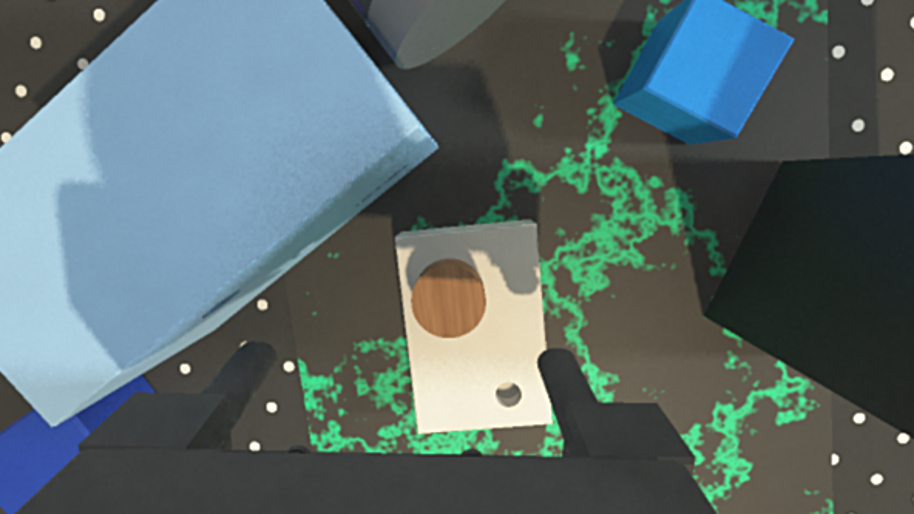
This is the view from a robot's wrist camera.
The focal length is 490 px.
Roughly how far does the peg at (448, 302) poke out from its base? Roughly 0.6 inches
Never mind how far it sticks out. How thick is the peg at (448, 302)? Roughly 1.1 inches
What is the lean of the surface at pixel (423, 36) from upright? Roughly 0°
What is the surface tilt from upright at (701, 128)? Roughly 1°
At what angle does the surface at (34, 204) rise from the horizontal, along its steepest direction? Roughly 0°
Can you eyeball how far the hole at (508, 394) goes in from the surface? Roughly 0.3 inches
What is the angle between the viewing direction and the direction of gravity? Roughly 9°
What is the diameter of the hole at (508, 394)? Roughly 0.4 inches
